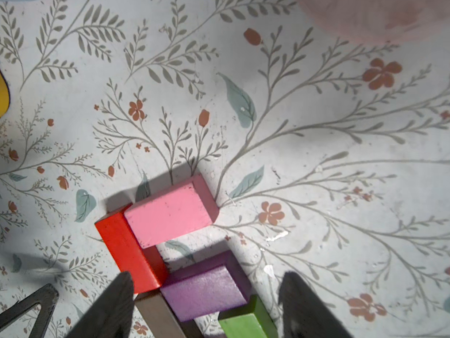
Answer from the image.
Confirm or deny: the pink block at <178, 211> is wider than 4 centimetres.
no
